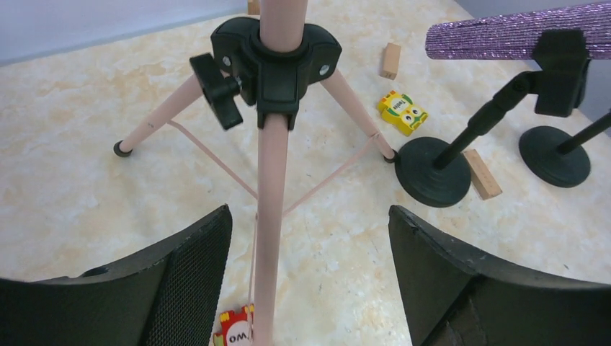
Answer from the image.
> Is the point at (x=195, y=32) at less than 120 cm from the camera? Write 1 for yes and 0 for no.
1
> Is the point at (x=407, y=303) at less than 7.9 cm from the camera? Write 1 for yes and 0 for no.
0
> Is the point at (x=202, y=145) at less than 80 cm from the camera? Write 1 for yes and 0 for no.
1
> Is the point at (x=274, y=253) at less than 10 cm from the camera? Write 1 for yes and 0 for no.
0
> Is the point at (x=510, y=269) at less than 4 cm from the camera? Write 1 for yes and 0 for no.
0
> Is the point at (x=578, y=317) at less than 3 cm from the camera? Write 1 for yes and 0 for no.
0
